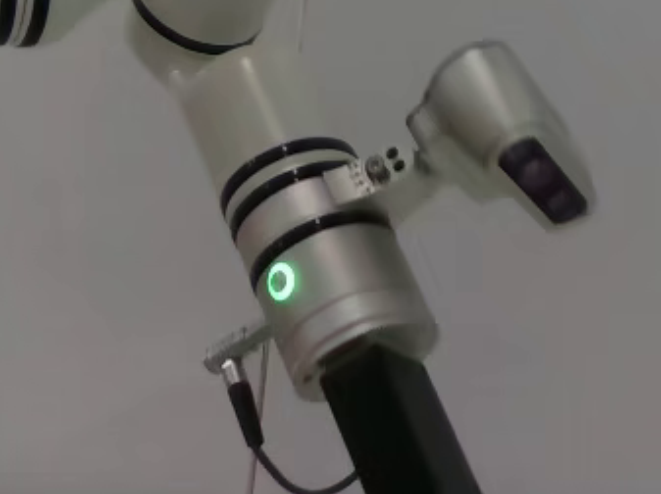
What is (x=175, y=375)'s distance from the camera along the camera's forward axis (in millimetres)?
742

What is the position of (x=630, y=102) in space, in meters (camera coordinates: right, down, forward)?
(0.198, -0.095, 0.771)

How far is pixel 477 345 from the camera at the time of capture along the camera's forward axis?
2.534 feet

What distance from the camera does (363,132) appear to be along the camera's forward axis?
2.421 ft

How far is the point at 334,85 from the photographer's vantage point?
731 mm

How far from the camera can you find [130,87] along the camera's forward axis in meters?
0.71

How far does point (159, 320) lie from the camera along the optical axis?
0.73 m

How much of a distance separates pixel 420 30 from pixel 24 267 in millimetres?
277

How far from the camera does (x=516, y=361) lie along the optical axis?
2.557ft

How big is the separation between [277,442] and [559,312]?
203 millimetres

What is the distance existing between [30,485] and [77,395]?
0.06 m

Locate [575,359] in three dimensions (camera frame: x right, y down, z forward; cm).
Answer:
(16.4, 7.6, 79.0)

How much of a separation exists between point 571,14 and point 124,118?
0.29 metres

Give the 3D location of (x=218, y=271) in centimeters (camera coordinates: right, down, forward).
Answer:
(-6.8, 1.5, 73.4)

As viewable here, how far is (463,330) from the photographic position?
2.519ft

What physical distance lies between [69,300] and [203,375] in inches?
3.63

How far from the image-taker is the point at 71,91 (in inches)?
27.73

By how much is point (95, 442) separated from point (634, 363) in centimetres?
35.6
